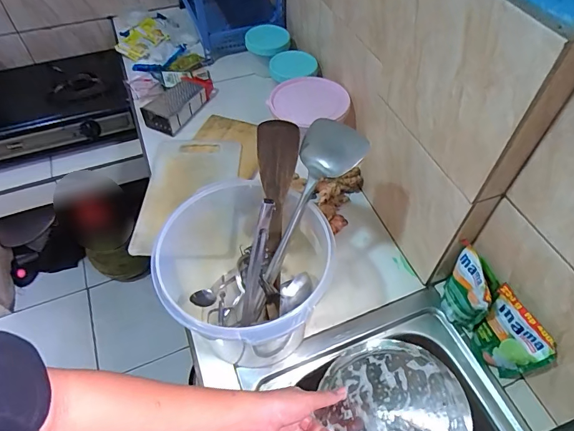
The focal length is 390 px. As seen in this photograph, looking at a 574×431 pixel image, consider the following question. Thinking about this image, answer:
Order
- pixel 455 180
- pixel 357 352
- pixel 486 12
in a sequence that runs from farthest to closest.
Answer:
1. pixel 357 352
2. pixel 455 180
3. pixel 486 12

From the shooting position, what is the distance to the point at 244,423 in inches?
19.90

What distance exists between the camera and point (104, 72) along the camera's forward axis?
4.485 ft

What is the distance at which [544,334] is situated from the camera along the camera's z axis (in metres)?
0.560

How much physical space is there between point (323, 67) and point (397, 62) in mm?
472

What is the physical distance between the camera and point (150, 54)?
3.940 ft

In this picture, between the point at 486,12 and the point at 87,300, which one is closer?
the point at 486,12

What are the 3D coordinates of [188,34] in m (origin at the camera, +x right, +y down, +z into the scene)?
(-0.324, -0.599, 1.311)

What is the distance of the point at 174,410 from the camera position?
0.463 metres

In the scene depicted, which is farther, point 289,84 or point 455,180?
point 289,84

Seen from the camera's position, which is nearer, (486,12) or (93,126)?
(486,12)

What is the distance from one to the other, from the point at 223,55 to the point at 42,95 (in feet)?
1.871

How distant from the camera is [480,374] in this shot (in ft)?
2.195

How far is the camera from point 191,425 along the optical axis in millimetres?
473

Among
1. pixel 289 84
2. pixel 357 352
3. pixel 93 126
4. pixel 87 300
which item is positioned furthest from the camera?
pixel 87 300

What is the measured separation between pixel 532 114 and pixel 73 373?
0.578 metres

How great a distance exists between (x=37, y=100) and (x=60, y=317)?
0.899m

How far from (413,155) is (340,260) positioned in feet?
0.849

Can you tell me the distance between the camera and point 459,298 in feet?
2.236

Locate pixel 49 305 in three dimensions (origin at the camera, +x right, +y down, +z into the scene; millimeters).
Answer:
(-972, 367, 1659)

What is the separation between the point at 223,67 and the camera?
1.215 m

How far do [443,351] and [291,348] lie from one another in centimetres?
27.5

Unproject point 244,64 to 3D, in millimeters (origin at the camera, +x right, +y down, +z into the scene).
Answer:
(-130, -464, 1213)
